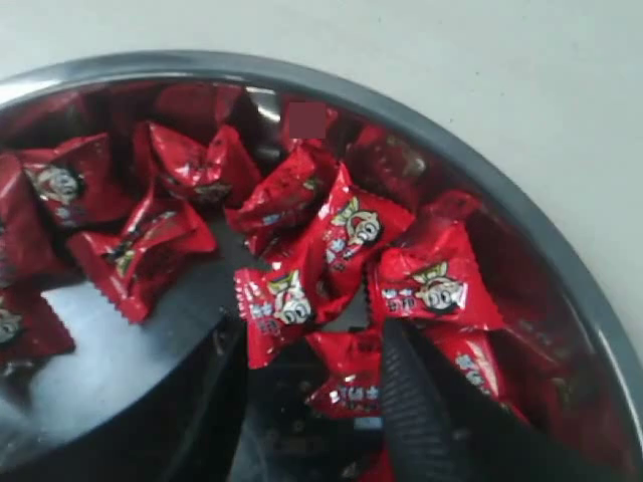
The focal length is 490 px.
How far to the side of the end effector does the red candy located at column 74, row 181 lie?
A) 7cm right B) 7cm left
B)

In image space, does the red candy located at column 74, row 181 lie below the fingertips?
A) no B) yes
A)

